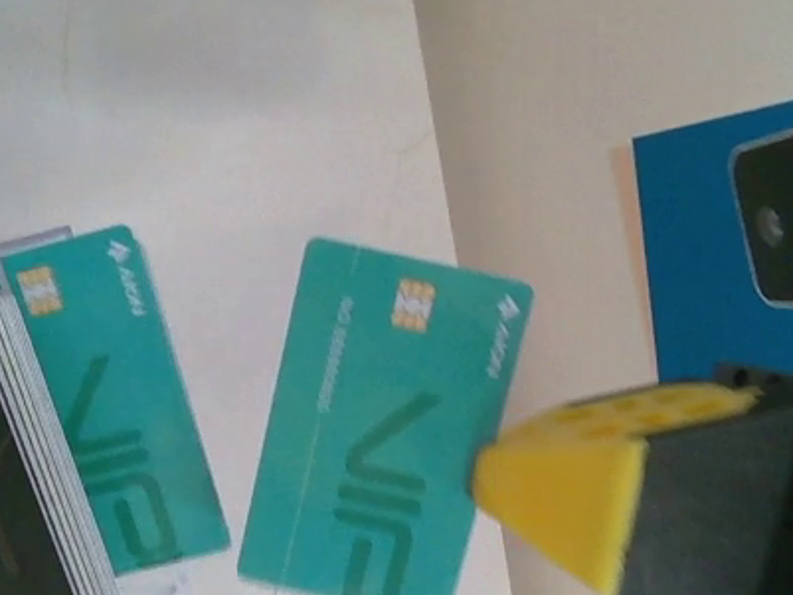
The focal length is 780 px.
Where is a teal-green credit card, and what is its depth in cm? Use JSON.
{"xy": [404, 344], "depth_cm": 18.1}
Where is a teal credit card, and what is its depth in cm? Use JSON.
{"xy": [84, 289], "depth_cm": 18.3}
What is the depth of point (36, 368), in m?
0.17
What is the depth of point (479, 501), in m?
0.18
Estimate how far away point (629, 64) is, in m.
0.54
